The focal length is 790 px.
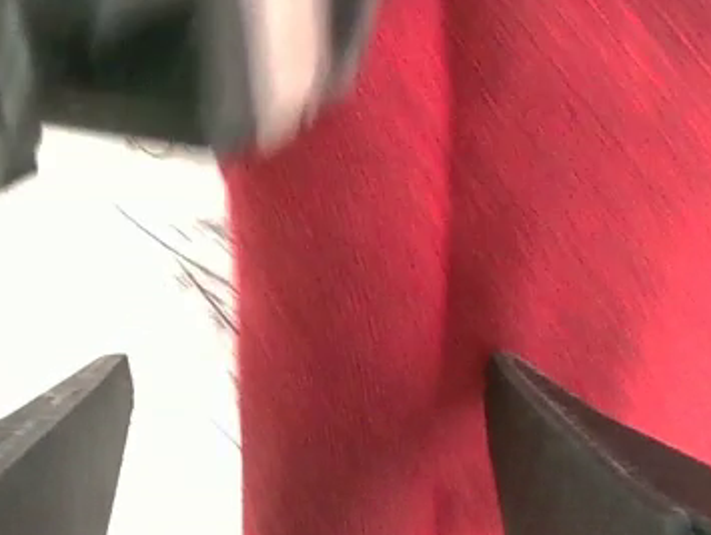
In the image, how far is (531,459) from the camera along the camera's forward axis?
11.9 cm

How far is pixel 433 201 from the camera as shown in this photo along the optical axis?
133 mm

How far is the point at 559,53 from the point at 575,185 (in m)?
0.024

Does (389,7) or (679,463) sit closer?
(679,463)

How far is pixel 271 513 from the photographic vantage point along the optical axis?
0.149 m

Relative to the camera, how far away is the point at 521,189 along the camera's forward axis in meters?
0.146

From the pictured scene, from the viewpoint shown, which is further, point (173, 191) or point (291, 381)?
point (173, 191)

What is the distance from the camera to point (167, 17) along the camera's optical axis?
3.7cm

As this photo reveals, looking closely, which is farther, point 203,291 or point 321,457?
point 203,291

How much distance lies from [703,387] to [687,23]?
6.8cm

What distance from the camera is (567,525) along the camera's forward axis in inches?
4.02

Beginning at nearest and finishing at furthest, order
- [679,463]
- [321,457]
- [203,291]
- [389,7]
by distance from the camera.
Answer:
[679,463], [389,7], [321,457], [203,291]

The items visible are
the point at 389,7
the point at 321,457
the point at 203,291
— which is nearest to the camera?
the point at 389,7

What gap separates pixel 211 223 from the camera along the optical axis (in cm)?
15.9

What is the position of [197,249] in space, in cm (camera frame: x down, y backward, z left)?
(-0.4, -16.1, 3.3)

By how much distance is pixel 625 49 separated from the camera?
0.135 metres

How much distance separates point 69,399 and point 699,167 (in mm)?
112

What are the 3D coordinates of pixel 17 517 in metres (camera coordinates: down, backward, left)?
(0.030, -0.091, 0.040)

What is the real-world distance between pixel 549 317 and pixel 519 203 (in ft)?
0.077

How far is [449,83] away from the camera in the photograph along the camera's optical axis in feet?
0.450

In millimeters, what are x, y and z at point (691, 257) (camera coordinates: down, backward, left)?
(-2, -146, -61)

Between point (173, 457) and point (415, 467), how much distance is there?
6.3 cm

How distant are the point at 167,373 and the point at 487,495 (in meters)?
0.074
